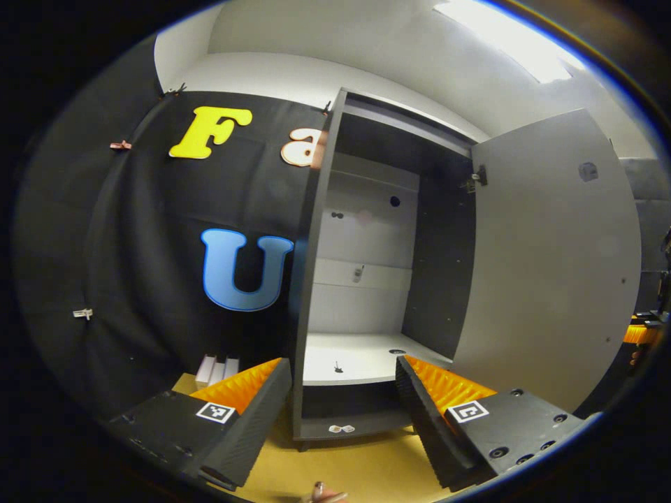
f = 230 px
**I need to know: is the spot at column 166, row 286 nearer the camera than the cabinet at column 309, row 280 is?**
no

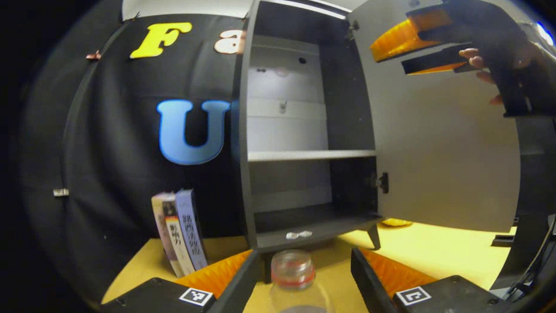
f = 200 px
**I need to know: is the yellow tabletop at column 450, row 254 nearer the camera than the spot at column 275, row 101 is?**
yes

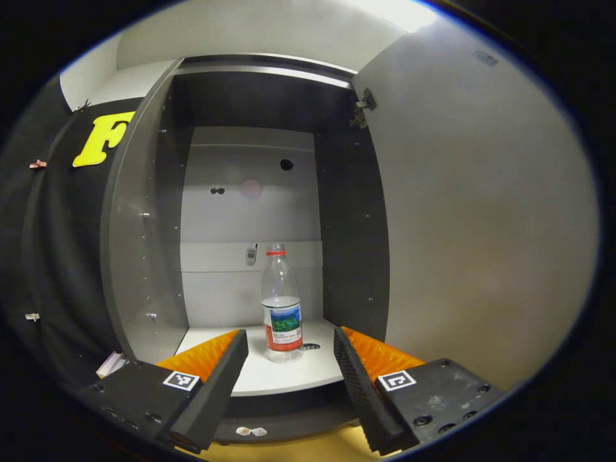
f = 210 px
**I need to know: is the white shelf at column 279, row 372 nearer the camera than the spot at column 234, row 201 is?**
yes

